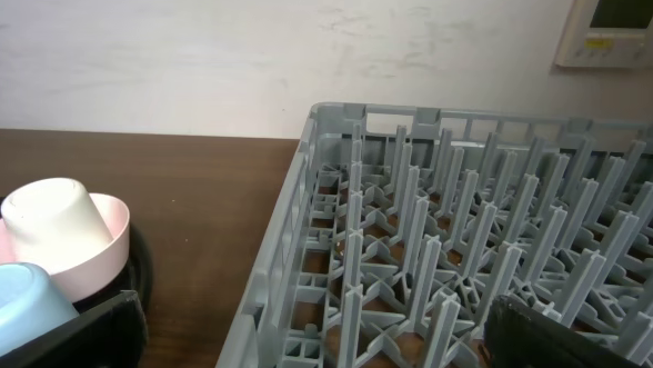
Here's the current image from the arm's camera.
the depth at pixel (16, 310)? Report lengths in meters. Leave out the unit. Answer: 0.197
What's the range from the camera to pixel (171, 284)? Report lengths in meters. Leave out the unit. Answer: 0.327
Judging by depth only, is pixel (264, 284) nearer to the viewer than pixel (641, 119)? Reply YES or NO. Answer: YES.
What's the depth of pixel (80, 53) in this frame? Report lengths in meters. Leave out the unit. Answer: 0.557
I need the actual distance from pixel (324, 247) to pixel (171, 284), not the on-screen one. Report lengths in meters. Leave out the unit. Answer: 0.148
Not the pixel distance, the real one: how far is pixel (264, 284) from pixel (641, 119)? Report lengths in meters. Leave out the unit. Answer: 0.687
